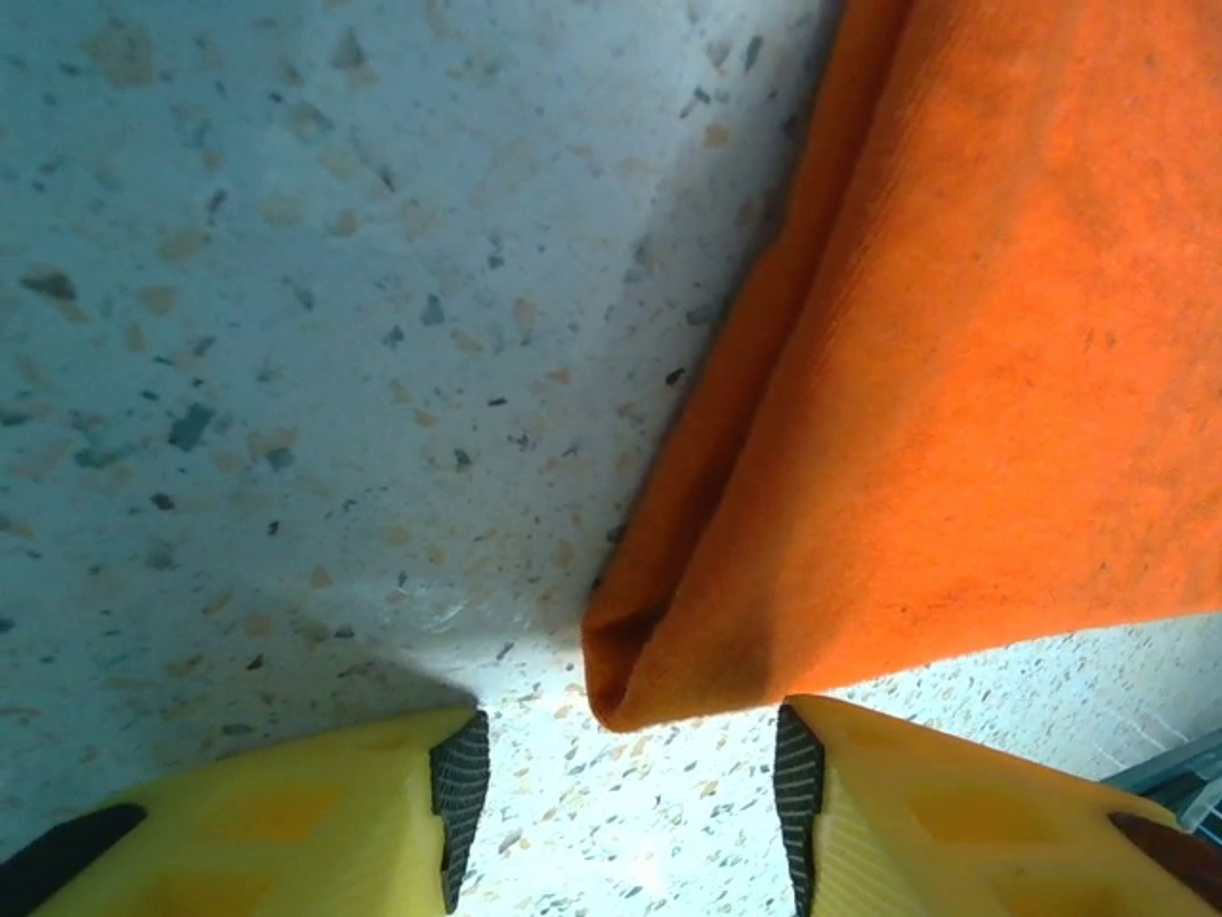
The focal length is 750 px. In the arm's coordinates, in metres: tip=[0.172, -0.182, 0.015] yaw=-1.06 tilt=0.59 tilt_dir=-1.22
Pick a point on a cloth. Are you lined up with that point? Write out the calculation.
Cloth: at (944, 447)
Going straight down, the gripper lands at: (618, 726)
Gap right in the picture ≈ 0.060 m
Gap up in the picture ≈ 0.020 m
Picture right, in the arm's axes = (cos(yaw), sin(yaw)) = (cos(-1.06), sin(-1.06)) = (0.489, -0.872)
Picture up, in the arm's axes = (-sin(yaw), cos(yaw)) = (0.872, 0.489)
Move = gap right × picture right + gap up × picture up = 0.060 × (0.489, -0.872) + 0.020 × (0.872, 0.489) = (0.047, -0.043) m
Target = tip + move = (0.172, -0.182) + (0.047, -0.043) = (0.219, -0.225) m
Length of the move = √(0.047² + (-0.043)²) = 0.064 m
Lined up (within 0.02 m)? 0.064 ≥ 0.02, so no
